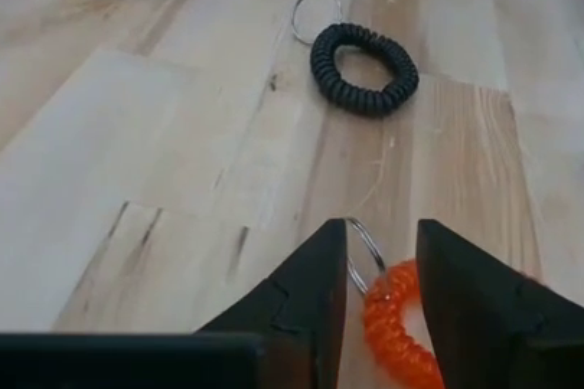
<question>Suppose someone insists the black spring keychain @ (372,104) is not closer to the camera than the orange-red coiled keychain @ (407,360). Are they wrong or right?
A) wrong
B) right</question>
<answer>B)</answer>
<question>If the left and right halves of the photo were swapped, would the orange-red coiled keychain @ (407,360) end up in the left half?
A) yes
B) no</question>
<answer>A)</answer>
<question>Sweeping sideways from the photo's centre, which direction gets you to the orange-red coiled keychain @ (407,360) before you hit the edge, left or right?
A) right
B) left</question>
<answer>A)</answer>
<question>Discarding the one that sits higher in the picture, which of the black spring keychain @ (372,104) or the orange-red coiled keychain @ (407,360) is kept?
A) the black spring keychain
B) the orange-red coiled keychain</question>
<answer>B)</answer>
